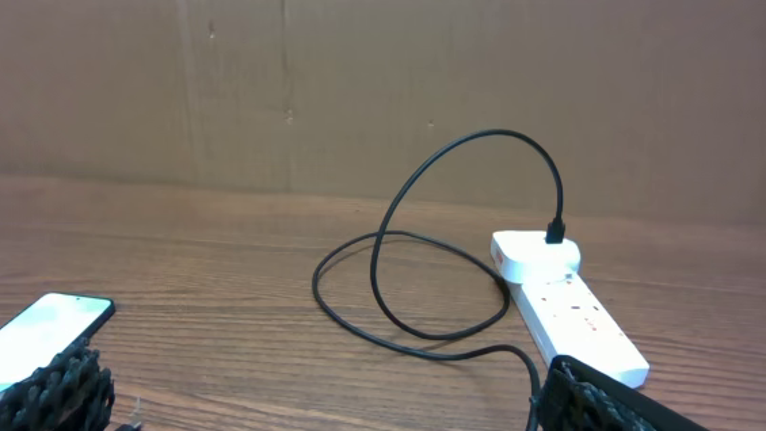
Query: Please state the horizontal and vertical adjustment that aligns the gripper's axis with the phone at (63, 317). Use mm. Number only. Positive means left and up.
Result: (237, -169)
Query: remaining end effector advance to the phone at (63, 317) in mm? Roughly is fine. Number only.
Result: 236
